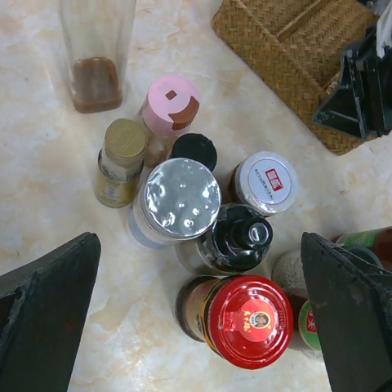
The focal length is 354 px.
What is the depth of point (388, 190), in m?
0.49
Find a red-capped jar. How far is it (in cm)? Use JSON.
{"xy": [248, 321], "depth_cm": 25.4}
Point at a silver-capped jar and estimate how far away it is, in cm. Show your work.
Position in the image: (180, 200)
Edges: (160, 163), (184, 240)
Size in pixels = sqrt((184 - 160)^2 + (240 - 163)^2) = 81 px
True size ≈ 5.6 cm
Distance from the camera = focal length * true size / size in pixels = 354 * 5.6 / 81 = 24.5 cm
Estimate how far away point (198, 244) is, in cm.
31.0
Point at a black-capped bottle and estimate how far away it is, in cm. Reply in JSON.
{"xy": [239, 237], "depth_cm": 27.6}
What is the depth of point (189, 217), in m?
0.25
